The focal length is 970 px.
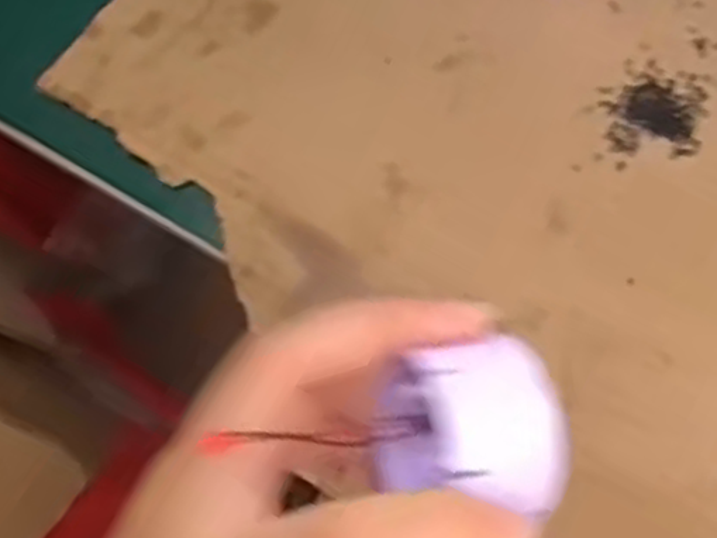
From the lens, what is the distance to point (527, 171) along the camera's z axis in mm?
392

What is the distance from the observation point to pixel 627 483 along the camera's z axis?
1.141 ft

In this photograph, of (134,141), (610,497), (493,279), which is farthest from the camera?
(134,141)

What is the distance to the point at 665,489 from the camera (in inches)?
13.57

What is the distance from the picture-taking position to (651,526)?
13.44 inches

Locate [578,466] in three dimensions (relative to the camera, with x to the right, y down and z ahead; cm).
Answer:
(8.1, 7.3, 35.2)

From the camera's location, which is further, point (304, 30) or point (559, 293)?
point (304, 30)

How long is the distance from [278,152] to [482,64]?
0.095 metres

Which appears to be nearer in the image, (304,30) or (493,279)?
(493,279)

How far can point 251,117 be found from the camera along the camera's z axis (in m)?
0.420

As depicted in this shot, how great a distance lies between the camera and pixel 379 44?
1.394 feet

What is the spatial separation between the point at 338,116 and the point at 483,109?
0.201 feet

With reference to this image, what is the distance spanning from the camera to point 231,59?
0.430 m

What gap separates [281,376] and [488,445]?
4.8cm

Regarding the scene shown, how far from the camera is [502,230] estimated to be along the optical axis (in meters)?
0.388

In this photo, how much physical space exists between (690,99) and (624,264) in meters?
0.079

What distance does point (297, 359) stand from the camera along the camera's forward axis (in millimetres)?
219

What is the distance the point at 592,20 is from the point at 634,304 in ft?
0.427

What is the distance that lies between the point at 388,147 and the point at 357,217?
3.3 cm

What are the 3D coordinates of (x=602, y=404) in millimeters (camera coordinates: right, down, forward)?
(92, 51, 358)

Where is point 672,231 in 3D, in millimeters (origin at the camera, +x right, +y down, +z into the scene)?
(126, -15, 375)

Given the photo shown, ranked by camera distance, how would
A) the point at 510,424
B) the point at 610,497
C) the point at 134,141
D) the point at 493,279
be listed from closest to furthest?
the point at 510,424, the point at 610,497, the point at 493,279, the point at 134,141

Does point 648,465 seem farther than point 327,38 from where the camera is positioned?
No
